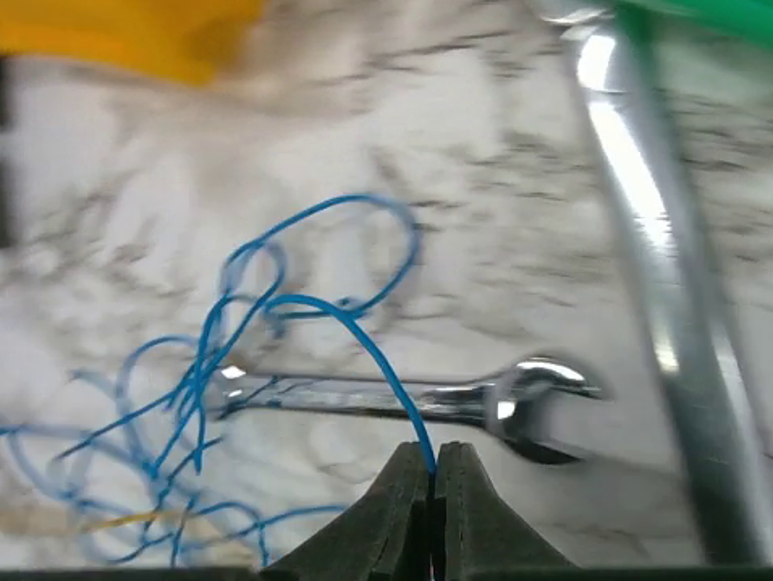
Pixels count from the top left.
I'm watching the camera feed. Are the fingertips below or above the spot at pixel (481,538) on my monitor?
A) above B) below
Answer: A
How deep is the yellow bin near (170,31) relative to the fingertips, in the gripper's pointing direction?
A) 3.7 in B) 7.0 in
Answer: A
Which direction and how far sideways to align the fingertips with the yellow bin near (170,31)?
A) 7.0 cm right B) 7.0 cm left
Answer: B
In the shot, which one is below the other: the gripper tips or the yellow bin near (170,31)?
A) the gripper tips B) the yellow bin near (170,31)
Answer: A
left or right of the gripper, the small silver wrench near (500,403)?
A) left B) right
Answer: B
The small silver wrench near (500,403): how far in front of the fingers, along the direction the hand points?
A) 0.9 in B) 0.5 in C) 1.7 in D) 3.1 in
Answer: A
